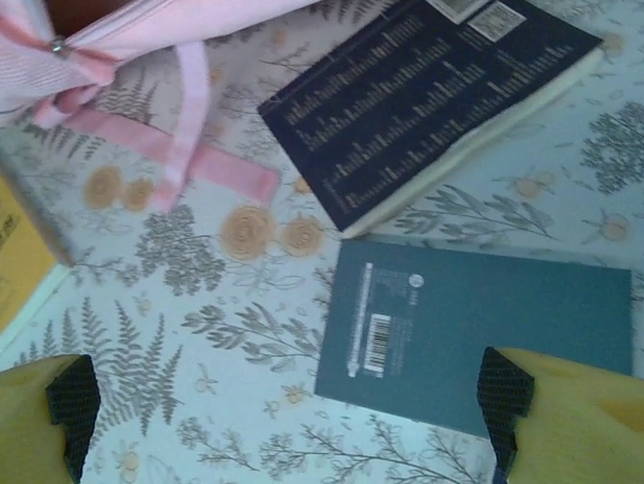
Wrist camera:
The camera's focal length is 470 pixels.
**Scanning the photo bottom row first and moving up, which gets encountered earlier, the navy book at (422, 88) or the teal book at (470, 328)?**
The teal book.

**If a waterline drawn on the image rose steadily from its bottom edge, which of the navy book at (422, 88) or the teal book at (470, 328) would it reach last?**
The navy book.

